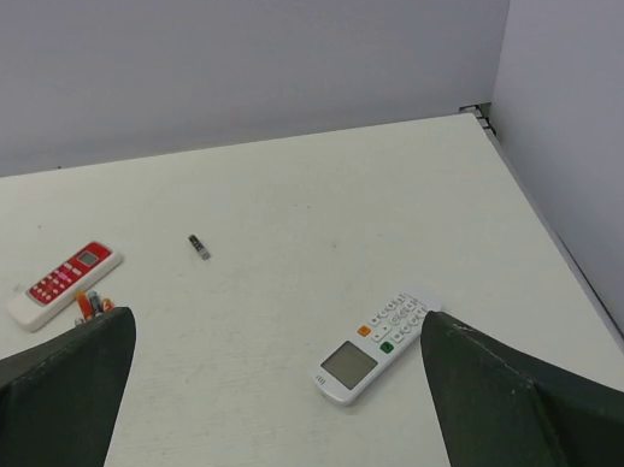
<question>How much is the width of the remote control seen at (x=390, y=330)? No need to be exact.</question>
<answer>4 centimeters</answer>
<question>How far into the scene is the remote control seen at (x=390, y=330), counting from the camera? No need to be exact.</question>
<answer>43 centimeters</answer>
